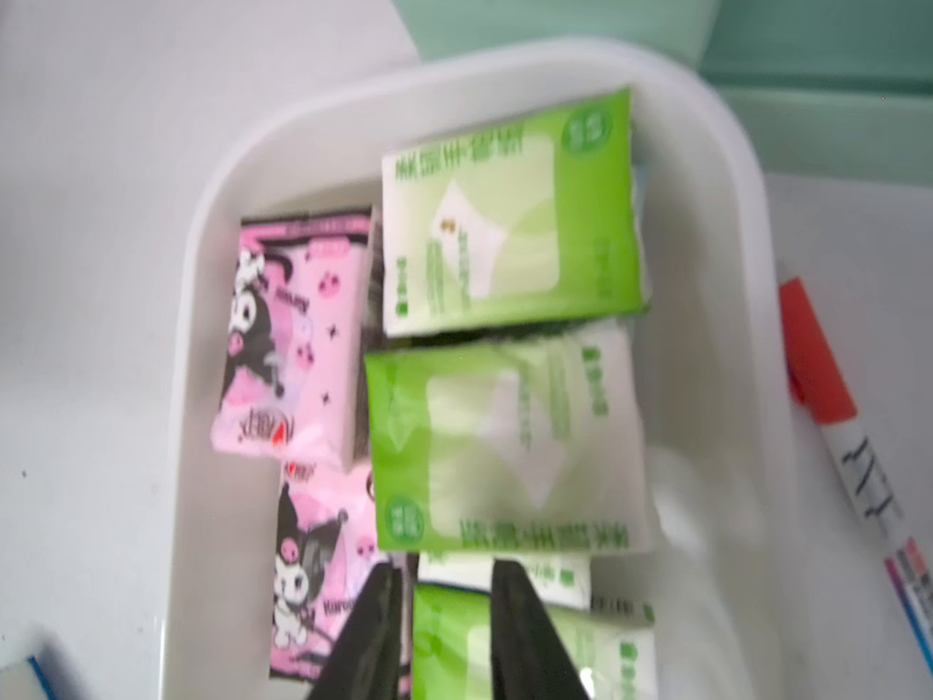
In a left-right mirrored copy of the photo, which side of the pink pack seen at (288, 404) is the light green pack seen at (511, 232) on, left or right?
Options: left | right
Answer: left
Taking x to grow rightward, would the offset dx = x_object - x_centre for the pink pack seen at (288, 404) be negative or positive?
Options: negative | positive
Answer: negative
